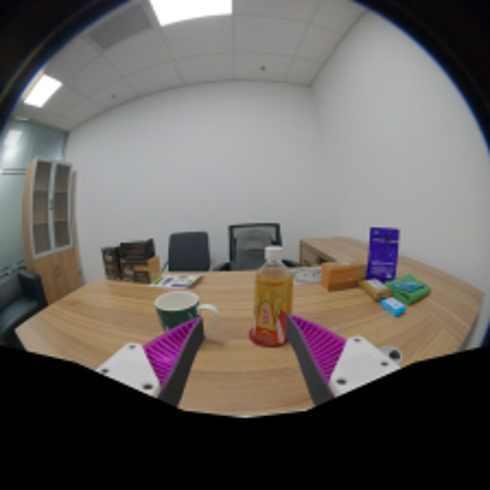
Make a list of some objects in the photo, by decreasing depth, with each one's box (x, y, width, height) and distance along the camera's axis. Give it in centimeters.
black office chair: [162, 232, 48, 39], 163.0 cm
black office chair: [217, 223, 83, 48], 140.7 cm
small brown box: [133, 256, 29, 28], 67.5 cm
black box: [120, 258, 13, 24], 65.4 cm
black box: [101, 245, 19, 35], 65.1 cm
black box: [120, 238, 35, 24], 64.3 cm
small brown box: [322, 262, 46, 29], 54.0 cm
purple bag: [365, 228, 35, 54], 52.7 cm
small brown box: [359, 280, 33, 20], 44.1 cm
green and white mug: [155, 291, 64, 46], 35.7 cm
small blue box: [381, 298, 26, 19], 35.5 cm
plastic drink bottle: [249, 247, 44, 101], 29.6 cm

